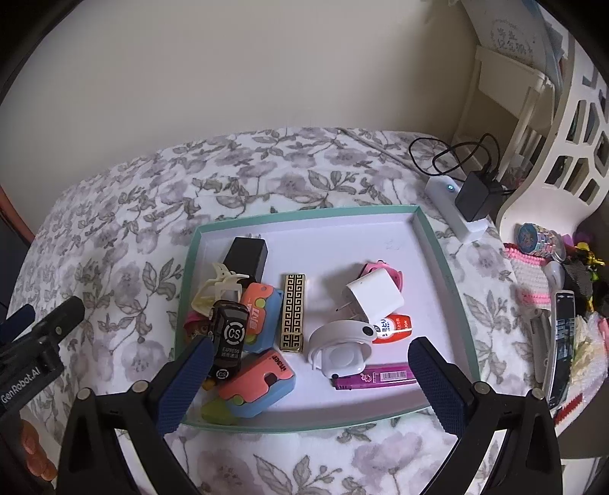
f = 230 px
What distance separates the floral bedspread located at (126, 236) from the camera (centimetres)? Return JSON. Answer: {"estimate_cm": 31.2}
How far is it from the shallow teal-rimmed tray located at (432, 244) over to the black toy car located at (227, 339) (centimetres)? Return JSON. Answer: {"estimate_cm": 24.5}
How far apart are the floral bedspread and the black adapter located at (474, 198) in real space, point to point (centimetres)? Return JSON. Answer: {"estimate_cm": 53.5}
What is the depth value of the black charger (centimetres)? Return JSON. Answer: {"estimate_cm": 24.5}
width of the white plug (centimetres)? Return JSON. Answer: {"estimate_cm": 4.6}
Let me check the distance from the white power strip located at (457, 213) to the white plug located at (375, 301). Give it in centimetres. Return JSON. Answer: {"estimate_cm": 20.1}
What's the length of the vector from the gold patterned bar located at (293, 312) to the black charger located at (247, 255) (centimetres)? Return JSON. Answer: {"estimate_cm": 7.9}
